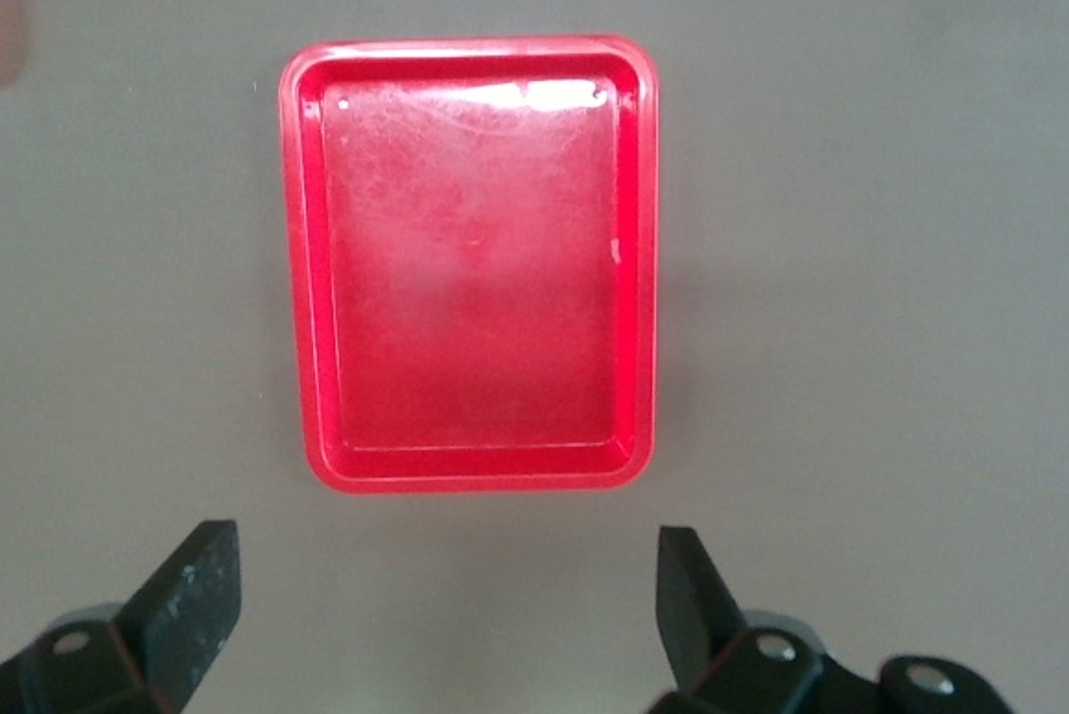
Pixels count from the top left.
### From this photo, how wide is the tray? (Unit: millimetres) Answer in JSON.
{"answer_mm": 267}

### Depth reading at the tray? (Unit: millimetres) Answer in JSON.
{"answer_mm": 544}

